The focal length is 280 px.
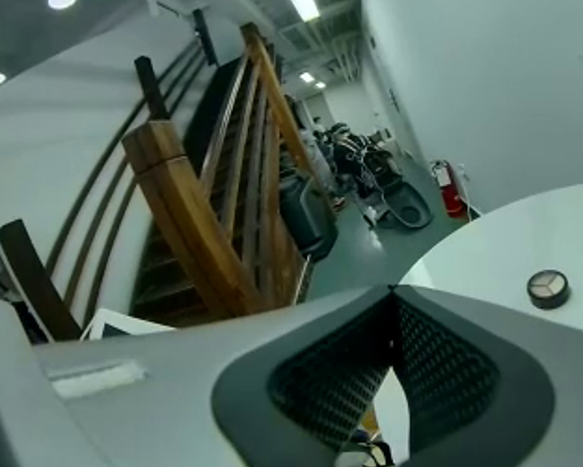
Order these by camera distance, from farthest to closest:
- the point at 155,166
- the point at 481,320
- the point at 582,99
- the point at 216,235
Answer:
the point at 216,235
the point at 155,166
the point at 582,99
the point at 481,320

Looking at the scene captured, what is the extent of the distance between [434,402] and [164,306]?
2.371 m

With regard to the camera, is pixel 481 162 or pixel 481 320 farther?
pixel 481 162

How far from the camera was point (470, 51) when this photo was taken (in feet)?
2.362

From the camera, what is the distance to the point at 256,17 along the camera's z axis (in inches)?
93.01

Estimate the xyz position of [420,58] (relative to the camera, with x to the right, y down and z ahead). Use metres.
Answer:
(0.715, -1.032, 1.326)

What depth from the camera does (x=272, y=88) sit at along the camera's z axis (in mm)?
2568

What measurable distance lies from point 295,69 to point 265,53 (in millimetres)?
1297

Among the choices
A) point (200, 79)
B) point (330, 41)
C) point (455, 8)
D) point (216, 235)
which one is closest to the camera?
point (455, 8)

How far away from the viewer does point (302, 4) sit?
208.2 cm

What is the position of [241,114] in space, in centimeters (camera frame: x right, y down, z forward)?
(-36.9, -76.8, 184.3)

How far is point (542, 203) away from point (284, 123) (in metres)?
2.617

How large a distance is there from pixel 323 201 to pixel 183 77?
277.0cm

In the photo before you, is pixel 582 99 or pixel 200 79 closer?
pixel 582 99

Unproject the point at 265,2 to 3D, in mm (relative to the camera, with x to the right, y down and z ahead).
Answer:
(-451, -2303, 2391)

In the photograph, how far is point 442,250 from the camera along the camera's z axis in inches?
17.53

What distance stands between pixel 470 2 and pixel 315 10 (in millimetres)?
2291

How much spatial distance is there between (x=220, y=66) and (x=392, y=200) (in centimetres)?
375.3

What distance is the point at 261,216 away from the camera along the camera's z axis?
1937 millimetres

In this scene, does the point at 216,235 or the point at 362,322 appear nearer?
the point at 362,322

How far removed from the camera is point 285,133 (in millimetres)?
2732

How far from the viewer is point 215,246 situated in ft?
3.838

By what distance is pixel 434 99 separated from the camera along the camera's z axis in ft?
4.678
